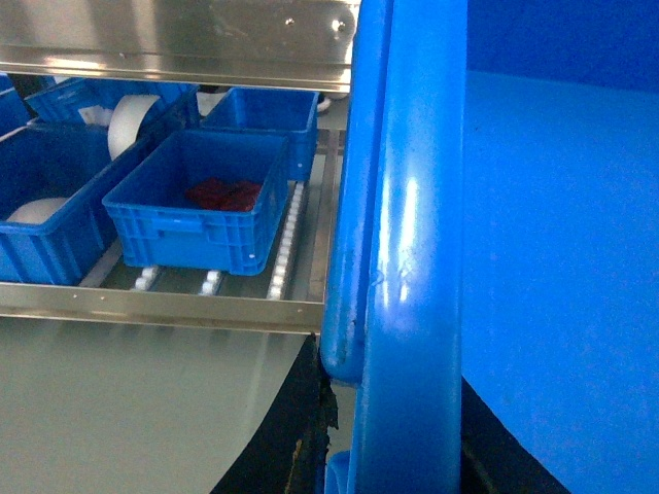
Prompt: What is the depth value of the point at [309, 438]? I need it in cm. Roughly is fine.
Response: 7 cm.

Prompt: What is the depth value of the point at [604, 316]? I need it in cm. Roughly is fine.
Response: 23 cm.

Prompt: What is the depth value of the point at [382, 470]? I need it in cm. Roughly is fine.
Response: 6 cm.

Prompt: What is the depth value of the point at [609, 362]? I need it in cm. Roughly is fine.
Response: 22 cm.

